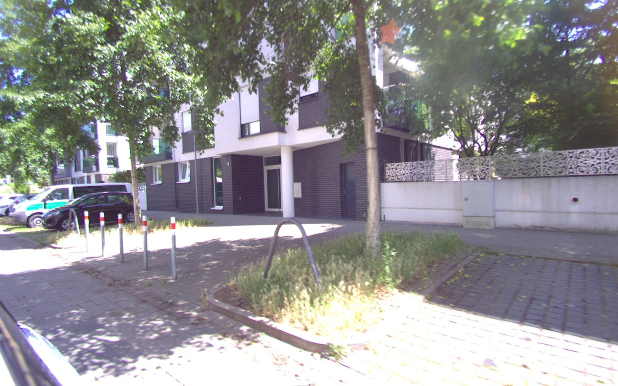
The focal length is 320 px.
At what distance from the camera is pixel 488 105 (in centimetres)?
591

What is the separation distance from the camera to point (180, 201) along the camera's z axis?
19736mm

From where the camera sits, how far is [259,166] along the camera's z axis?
58.1ft

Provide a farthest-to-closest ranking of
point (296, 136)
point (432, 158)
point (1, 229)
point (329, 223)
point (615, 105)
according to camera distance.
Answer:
point (1, 229) → point (296, 136) → point (329, 223) → point (432, 158) → point (615, 105)

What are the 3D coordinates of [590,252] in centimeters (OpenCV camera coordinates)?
(480, 100, 538)

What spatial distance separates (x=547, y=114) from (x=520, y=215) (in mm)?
4303

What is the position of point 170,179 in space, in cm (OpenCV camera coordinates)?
(-850, -74, 2043)

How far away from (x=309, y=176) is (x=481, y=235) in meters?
8.28

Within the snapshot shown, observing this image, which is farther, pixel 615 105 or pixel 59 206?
pixel 59 206

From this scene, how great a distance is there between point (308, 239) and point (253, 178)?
32.4ft

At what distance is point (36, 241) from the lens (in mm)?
10839

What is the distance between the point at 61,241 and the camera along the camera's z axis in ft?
31.2

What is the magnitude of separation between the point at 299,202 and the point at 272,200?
3600 mm

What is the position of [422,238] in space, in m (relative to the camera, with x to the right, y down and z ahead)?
(2.29, 0.88, 6.22)

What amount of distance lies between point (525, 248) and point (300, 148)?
10572 millimetres

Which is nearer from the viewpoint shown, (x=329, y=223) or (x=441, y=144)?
(x=329, y=223)

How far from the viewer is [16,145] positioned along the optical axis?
1699 centimetres

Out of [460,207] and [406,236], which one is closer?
[406,236]

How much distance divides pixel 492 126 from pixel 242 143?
10.8 m

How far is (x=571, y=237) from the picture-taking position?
264 inches

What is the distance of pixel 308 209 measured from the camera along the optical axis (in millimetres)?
14770

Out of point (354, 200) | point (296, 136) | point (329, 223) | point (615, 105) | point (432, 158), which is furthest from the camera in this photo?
point (296, 136)

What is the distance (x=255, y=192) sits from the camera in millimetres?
17432
